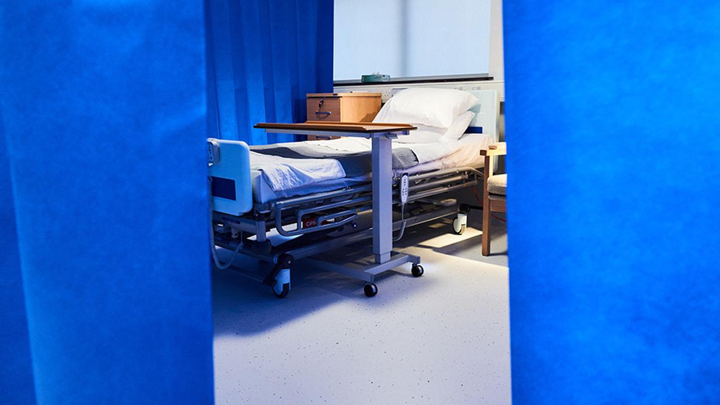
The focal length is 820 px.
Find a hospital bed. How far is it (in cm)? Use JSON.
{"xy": [337, 198], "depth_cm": 469.5}
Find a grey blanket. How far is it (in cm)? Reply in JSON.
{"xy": [345, 159], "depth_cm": 469.1}
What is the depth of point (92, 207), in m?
2.478
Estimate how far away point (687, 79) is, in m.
2.343
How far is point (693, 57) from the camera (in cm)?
233.5
